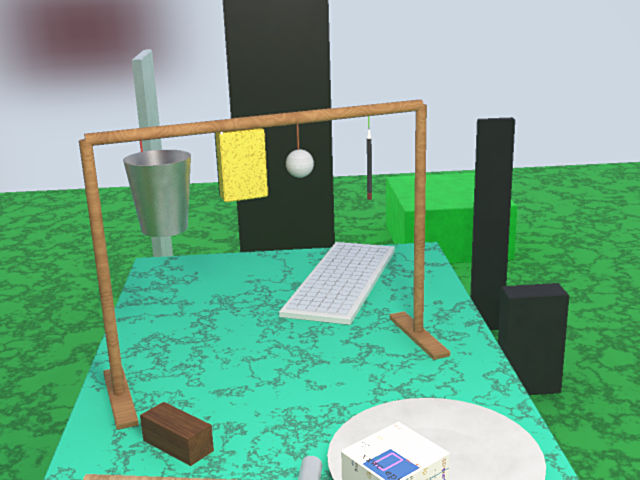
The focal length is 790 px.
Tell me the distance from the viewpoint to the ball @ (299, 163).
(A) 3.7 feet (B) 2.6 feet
A
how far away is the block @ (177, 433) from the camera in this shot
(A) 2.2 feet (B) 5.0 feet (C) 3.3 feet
C
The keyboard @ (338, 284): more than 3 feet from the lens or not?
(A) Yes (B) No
A
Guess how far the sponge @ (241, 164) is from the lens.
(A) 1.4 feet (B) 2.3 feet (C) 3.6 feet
C
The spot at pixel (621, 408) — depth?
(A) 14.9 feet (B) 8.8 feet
B
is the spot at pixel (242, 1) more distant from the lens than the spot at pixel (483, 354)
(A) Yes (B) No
A
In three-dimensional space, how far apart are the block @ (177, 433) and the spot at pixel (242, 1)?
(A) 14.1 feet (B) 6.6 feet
B
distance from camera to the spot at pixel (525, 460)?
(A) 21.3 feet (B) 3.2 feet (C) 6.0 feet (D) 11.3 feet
B
